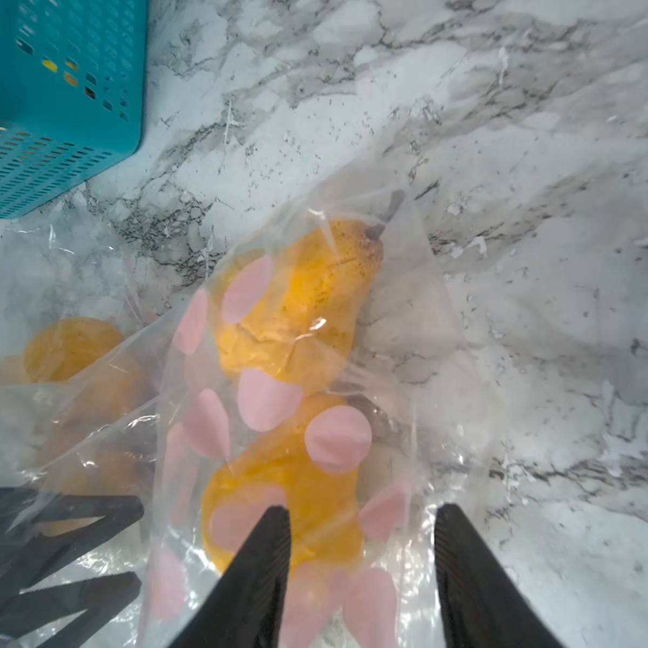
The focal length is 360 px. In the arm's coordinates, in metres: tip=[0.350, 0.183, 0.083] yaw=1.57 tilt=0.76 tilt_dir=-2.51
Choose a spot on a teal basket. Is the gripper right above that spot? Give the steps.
Teal basket: at (45, 125)
Where the gripper would land: (439, 465)
Gap right in the image ≈ -0.243 m
Gap up in the image ≈ 0.190 m
Image right, in the arm's axes = (cos(yaw), sin(yaw)) = (cos(1.57), sin(1.57)) = (0.001, 1.000)
Image up, in the arm's axes = (-sin(yaw), cos(yaw)) = (-1.000, 0.001)
Move = gap right × image right + gap up × image up = -0.243 × (0.001, 1.000) + 0.190 × (-1.000, 0.001) = (-0.190, -0.243) m
New position = tip + move = (0.350, 0.183) + (-0.190, -0.243) = (0.160, -0.060) m
Length of the move = √((-0.190)² + (-0.243)²) = 0.308 m
Lined up (within 0.02 m)? 0.308 ≥ 0.02, so no
